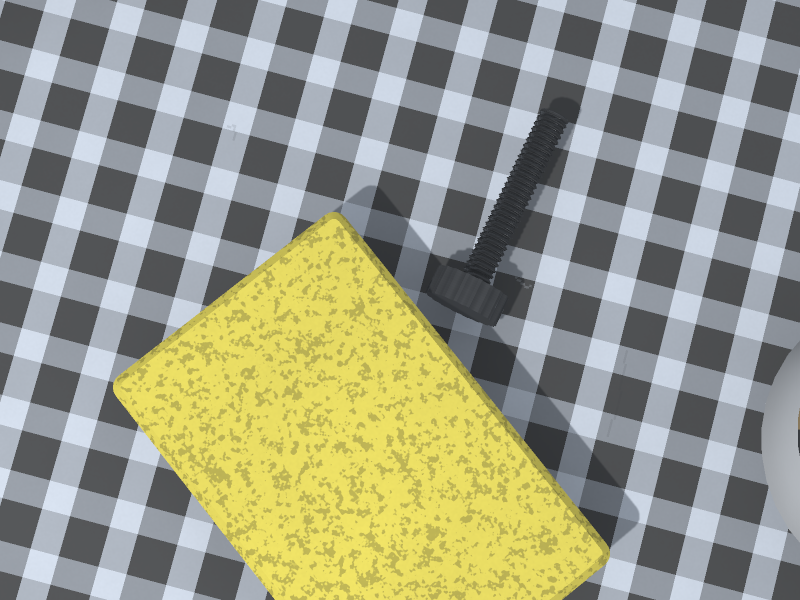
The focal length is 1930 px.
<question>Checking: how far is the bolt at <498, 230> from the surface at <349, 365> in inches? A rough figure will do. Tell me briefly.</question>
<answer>Somewhere around 2 inches.</answer>
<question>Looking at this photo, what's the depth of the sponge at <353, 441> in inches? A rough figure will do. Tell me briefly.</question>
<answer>18 inches.</answer>
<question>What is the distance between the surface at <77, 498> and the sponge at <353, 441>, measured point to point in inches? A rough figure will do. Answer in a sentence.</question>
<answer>It comes to 3 inches.</answer>
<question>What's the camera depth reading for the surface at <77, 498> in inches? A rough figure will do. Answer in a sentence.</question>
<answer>The depth is 19 inches.</answer>
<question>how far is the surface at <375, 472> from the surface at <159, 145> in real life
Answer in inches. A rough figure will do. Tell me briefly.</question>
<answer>Somewhere around 4 inches.</answer>
